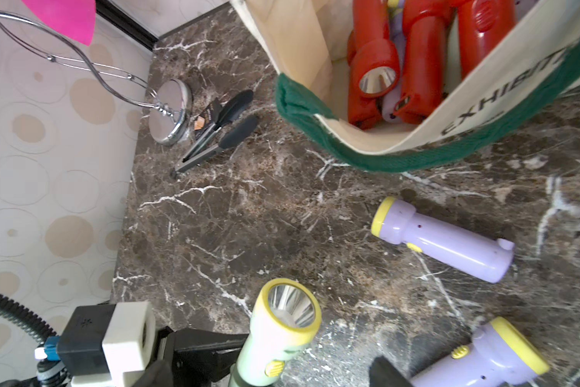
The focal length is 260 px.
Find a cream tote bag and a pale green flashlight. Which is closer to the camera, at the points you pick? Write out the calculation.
Cream tote bag: at (301, 44), depth ≈ 25.7 cm
Pale green flashlight: at (282, 329), depth ≈ 16.2 cm
Compare the depths: 16.2 < 25.7
Closer to the camera: pale green flashlight
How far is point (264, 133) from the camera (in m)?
0.45
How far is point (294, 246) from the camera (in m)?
0.39
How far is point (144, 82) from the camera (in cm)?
72.8
